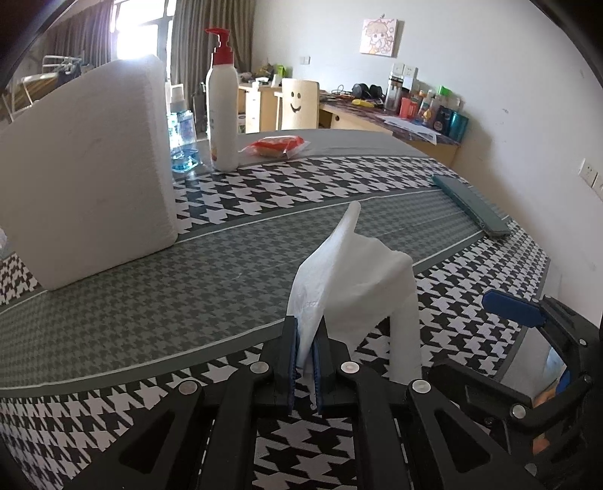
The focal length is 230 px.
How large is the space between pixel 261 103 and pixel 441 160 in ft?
4.047

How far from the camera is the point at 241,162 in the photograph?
0.296 m

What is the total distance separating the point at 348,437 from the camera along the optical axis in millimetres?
97

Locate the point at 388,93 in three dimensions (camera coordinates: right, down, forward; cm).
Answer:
(41.9, -83.3, 86.1)

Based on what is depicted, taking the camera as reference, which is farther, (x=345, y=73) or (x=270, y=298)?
(x=345, y=73)

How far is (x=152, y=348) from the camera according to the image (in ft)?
0.383

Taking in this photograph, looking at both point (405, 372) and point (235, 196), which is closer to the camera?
point (405, 372)

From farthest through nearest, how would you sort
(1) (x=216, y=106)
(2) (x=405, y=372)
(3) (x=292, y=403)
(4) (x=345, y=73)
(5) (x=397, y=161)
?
(4) (x=345, y=73), (5) (x=397, y=161), (1) (x=216, y=106), (2) (x=405, y=372), (3) (x=292, y=403)

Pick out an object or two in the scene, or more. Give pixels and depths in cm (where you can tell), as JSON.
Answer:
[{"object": "white foam block", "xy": [87, 177]}, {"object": "houndstooth tablecloth", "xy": [234, 196], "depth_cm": 23.5}, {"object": "white tissue", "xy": [351, 279], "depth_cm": 12.5}]

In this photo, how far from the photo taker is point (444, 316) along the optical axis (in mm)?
155

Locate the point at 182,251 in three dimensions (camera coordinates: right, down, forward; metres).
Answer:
(-0.100, -0.009, 0.174)

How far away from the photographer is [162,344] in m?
0.120

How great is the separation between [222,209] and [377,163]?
27.0 centimetres

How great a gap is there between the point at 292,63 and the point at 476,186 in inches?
79.48

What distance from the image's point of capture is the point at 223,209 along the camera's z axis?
219 millimetres

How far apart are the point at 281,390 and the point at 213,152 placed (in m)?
0.282

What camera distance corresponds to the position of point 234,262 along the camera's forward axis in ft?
0.568

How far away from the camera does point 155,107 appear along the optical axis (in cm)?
10.4
